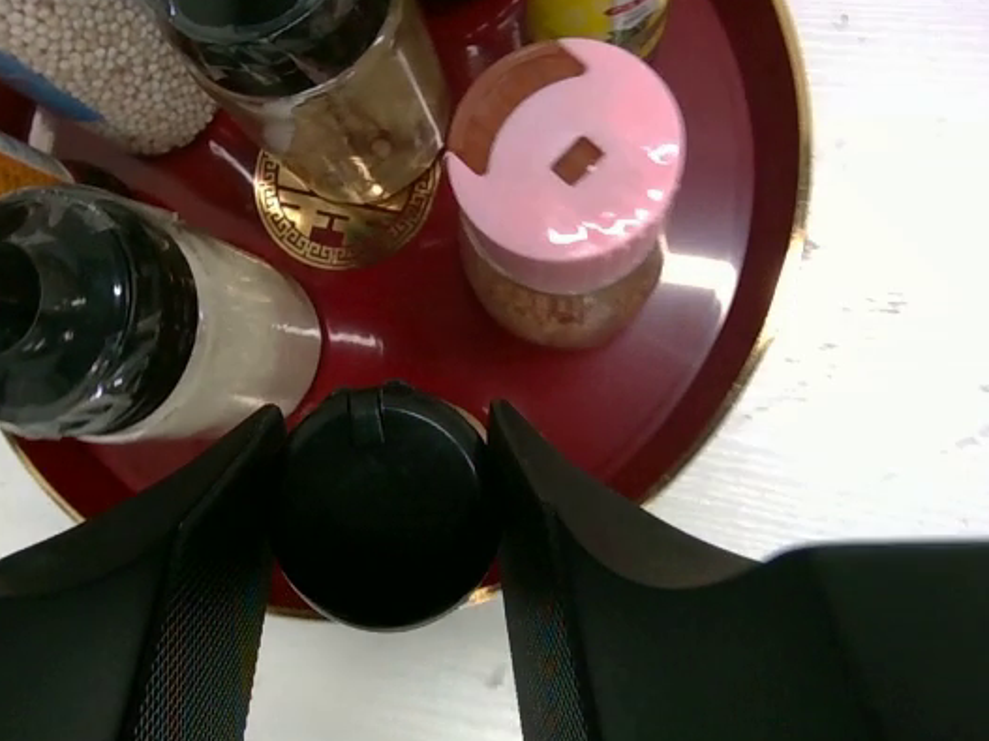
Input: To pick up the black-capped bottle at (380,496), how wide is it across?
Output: 3.6 cm.
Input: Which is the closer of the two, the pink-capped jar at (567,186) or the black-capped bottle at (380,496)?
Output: The black-capped bottle.
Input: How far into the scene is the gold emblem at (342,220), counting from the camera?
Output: 26.9 cm.
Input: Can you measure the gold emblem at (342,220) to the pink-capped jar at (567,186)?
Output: 13.6 cm.
